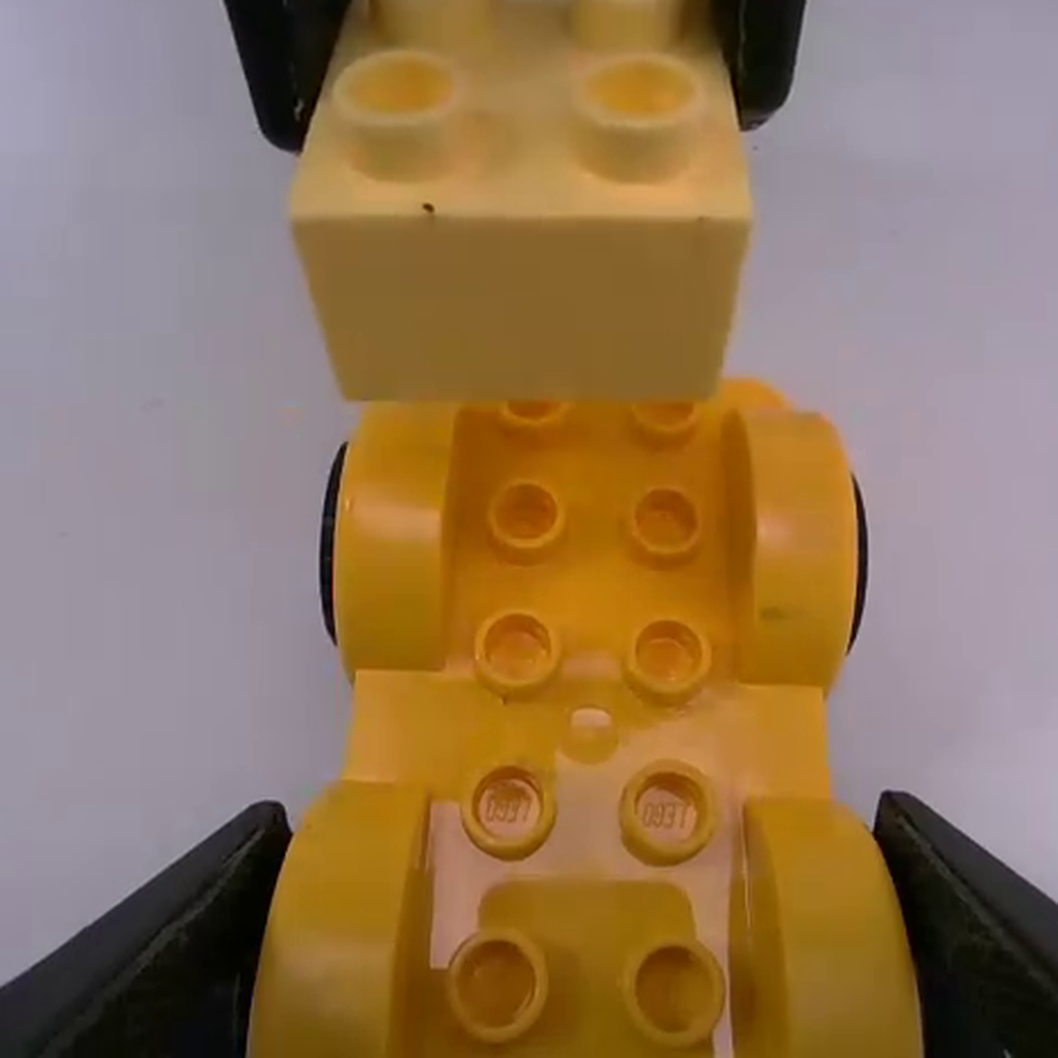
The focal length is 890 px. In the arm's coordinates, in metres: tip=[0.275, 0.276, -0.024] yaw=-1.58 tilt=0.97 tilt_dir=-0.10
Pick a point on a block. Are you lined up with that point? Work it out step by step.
Block: pixel (517, 300)
Going straight down, the gripper lands at: (584, 850)
Gap right in the image ≈ -0.010 m
Gap up in the image ≈ 0.032 m
Image right, in the arm's axes = (cos(yaw), sin(yaw)) = (cos(-1.58), sin(-1.58)) = (-0.009, -1.000)
Image up, in the arm's axes = (-sin(yaw), cos(yaw)) = (1.000, -0.009)
Move = gap right × image right + gap up × image up = -0.010 × (-0.009, -1.000) + 0.032 × (1.000, -0.009) = (0.032, 0.010) m
Goal = tip + move = (0.275, 0.276) + (0.032, 0.010) = (0.307, 0.286) m
Length of the move = √(0.032² + 0.010²) = 0.034 m
Lined up (within 0.02 m)? 0.034 ≥ 0.02, so no
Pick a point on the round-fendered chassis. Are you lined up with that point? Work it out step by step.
Round-fendered chassis: pixel (390, 737)
Going straight down, the gripper lands at: (584, 850)
Gap right in the image ≈ -0.021 m
Gap up in the image ≈ 0.010 m
Image right, in the arm's axes = (cos(yaw), sin(yaw)) = (cos(-1.58), sin(-1.58)) = (-0.009, -1.000)
Image up, in the arm's axes = (-sin(yaw), cos(yaw)) = (1.000, -0.009)
Move = gap right × image right + gap up × image up = -0.021 × (-0.009, -1.000) + 0.010 × (1.000, -0.009) = (0.010, 0.021) m
Goal = tip + move = (0.275, 0.276) + (0.010, 0.021) = (0.285, 0.297) m
Length of the move = √(0.010² + 0.021²) = 0.023 m
Lined up (within 0.02 m)? 0.023 ≥ 0.02, so no
